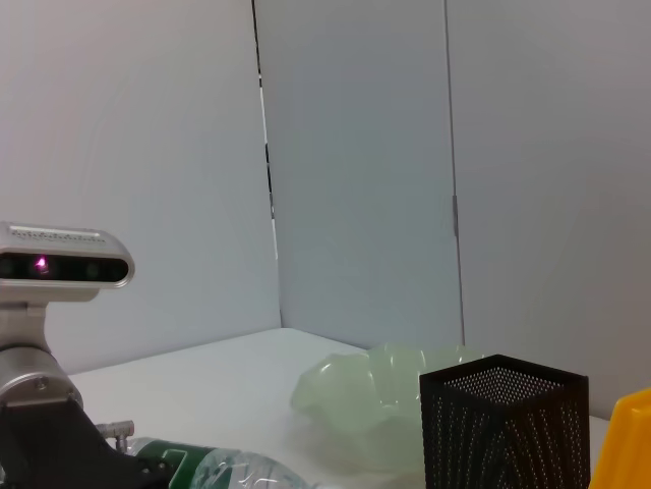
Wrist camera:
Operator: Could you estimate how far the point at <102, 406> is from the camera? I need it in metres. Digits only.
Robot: 0.719
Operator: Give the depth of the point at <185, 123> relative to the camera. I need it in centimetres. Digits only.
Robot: 93.6
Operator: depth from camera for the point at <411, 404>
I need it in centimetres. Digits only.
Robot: 60.8
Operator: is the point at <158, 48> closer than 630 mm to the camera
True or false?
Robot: False
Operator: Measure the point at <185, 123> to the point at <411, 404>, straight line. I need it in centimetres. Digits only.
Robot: 56.0
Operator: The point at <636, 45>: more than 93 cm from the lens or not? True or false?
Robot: False
